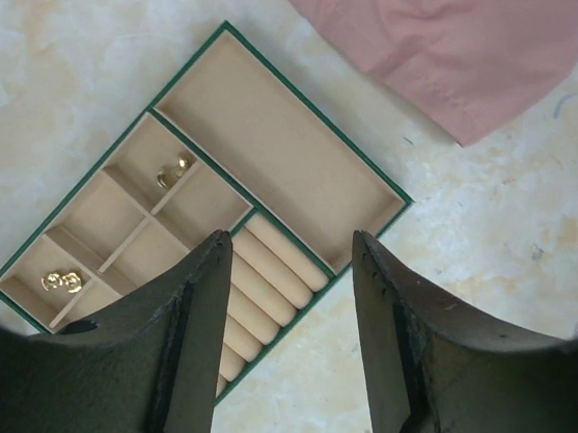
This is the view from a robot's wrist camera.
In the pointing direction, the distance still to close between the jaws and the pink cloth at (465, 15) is 17 cm.
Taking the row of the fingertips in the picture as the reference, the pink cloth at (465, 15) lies above it.
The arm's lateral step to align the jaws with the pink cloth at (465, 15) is 11 cm right.
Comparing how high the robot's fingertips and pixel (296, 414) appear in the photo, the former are higher.
